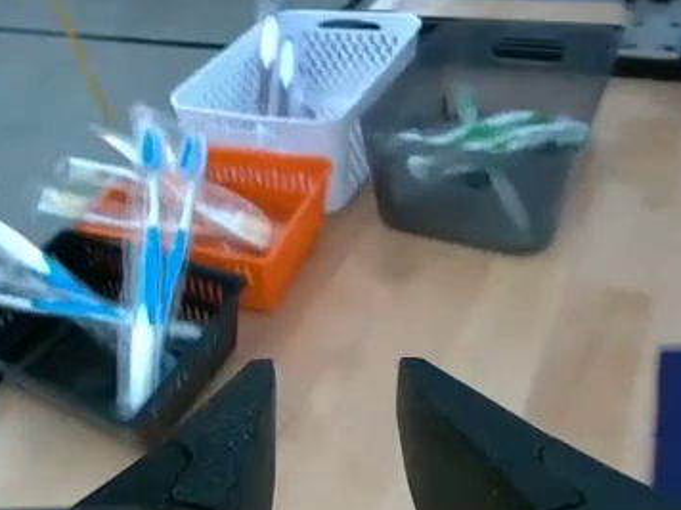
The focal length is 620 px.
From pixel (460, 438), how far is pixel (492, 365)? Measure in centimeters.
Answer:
28.7 cm
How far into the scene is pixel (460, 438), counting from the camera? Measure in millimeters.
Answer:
78 mm
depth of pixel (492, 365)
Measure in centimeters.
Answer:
35.4 cm
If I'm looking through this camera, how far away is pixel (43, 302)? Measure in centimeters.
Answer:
35.3 cm
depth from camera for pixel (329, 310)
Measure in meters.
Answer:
0.398 m
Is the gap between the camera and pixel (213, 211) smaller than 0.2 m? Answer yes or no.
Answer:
no
